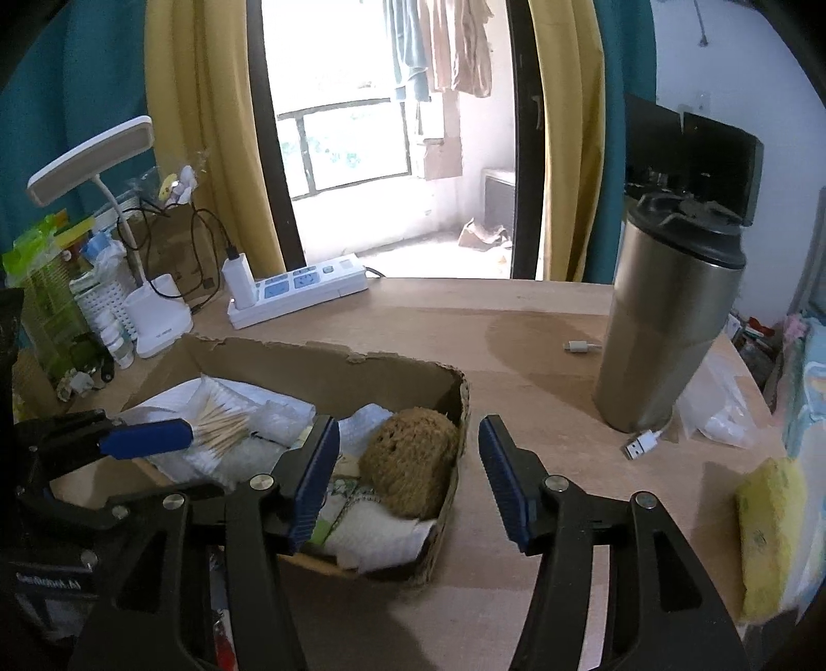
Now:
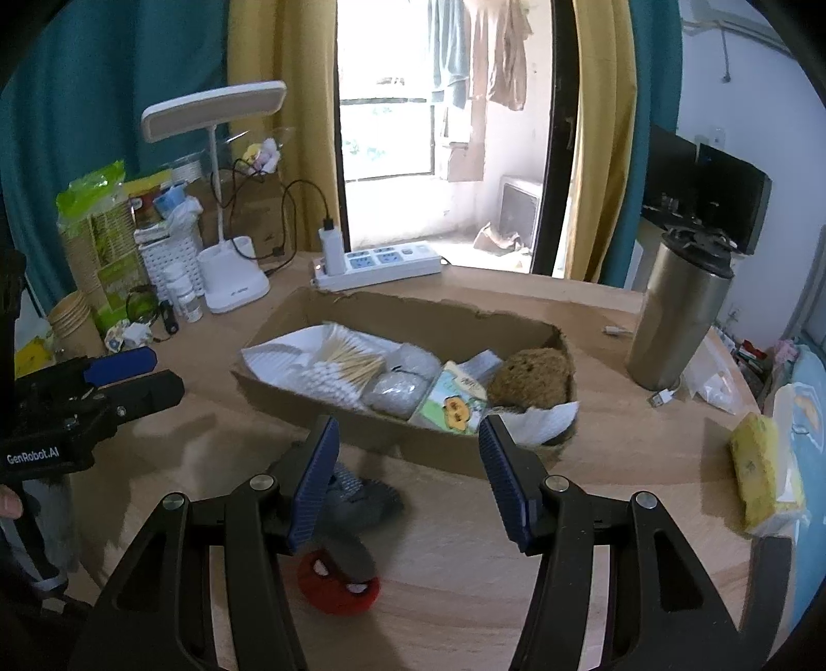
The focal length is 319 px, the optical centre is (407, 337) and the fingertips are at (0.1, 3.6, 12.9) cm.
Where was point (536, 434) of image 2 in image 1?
[367, 558]
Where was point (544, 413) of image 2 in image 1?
[388, 527]
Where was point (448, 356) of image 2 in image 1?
[331, 409]
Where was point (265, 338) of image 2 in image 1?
[142, 398]
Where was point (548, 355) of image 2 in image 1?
[420, 428]
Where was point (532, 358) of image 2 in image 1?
[402, 429]
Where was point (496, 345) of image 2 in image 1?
[386, 394]
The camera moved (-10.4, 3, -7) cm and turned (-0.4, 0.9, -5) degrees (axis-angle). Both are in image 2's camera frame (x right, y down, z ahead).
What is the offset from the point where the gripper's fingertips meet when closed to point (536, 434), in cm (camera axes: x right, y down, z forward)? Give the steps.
In image 1: (367, 558)
Lens distortion: too large to triangulate
Estimated depth ≈ 17.7 cm
Right of the camera ≈ 7.8 cm
Down from the camera ≈ 5.9 cm
From the fingertips = (right, down, depth) − fingertips = (7.8, 5.9, 17.7) − (0.1, 3.6, 12.9) = (7.7, 2.3, 4.8) cm
Would the fingertips close on that exact spot? no
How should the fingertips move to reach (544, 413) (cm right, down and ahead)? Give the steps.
In image 1: (388, 527)
Lens distortion: too large to triangulate
Estimated depth ≈ 17.7 cm
Right of the camera ≈ 8.3 cm
Down from the camera ≈ 4.6 cm
From the fingertips = (right, down, depth) − fingertips = (8.3, 4.6, 17.7) − (0.1, 3.6, 12.9) = (8.2, 1.0, 4.8) cm
Would the fingertips close on that exact spot? no
